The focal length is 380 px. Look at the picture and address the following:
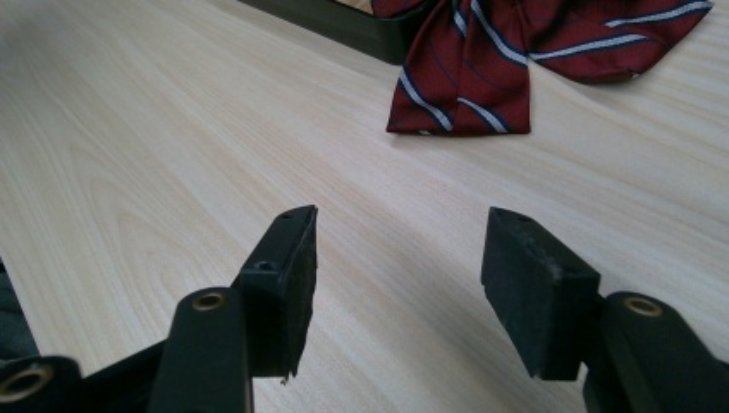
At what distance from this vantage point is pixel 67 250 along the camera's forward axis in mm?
212

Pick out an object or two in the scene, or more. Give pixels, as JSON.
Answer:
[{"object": "striped tie", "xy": [490, 59]}]

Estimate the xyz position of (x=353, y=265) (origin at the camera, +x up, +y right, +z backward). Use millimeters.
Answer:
(-26, -5, -161)

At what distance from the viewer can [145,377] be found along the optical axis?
0.065m

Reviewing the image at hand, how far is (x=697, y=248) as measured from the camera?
12.9 cm

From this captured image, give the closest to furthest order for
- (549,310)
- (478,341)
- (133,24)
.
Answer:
(549,310) < (478,341) < (133,24)

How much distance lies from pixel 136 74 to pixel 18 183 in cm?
10.8

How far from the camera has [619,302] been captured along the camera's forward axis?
0.216 ft

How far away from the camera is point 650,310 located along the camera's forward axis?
2.52 inches

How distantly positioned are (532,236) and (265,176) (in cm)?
14.6

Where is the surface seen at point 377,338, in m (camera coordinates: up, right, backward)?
(-0.051, 0.005, -0.146)

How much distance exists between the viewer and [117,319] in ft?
0.598

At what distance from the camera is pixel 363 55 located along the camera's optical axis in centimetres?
21.3

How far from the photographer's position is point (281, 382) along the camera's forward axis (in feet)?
0.481

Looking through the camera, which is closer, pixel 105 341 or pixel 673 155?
pixel 673 155

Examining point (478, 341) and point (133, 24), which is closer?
point (478, 341)

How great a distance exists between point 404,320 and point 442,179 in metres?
0.063

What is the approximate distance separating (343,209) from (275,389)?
80 mm
